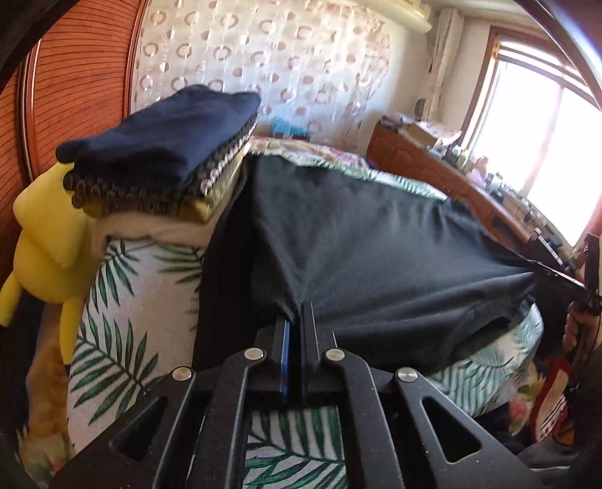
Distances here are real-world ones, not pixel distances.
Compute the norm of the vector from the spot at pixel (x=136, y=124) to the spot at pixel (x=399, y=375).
Approx. 11.2 in.
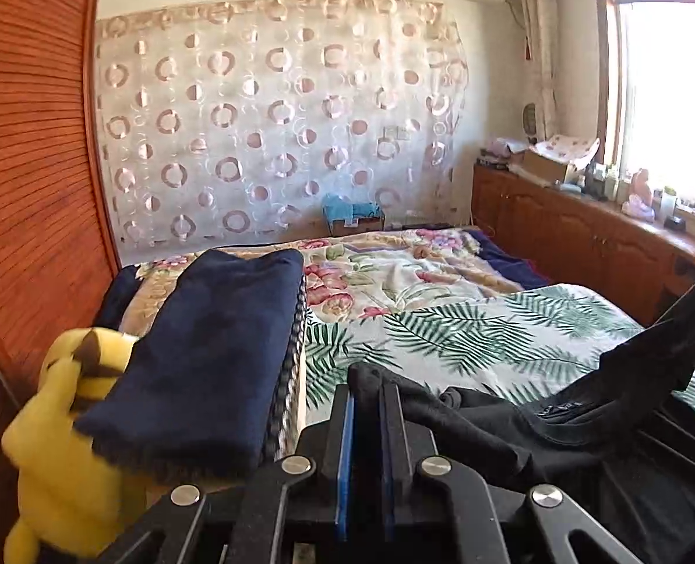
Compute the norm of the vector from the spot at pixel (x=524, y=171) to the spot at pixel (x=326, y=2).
Approx. 56.6 in.
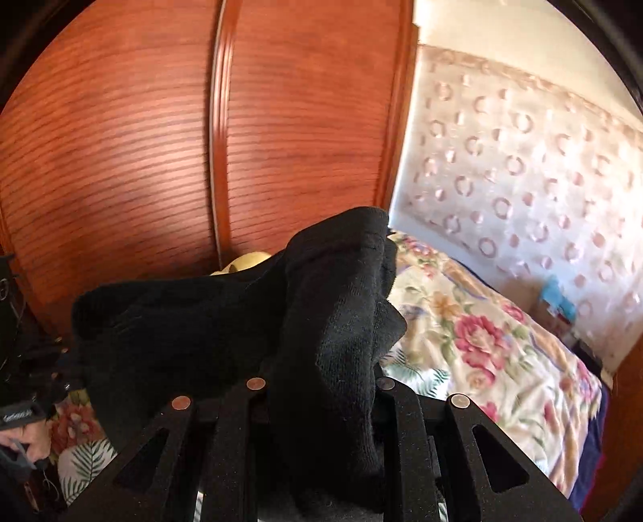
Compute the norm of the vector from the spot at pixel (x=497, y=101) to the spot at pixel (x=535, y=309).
Approx. 50.1 in.
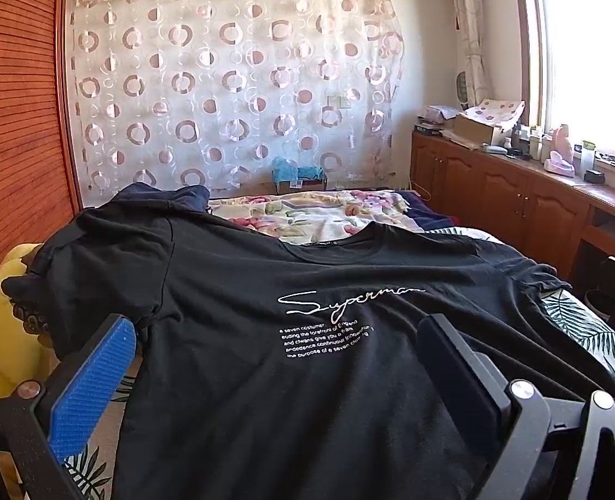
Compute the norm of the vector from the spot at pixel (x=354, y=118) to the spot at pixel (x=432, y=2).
Approx. 42.5 in.
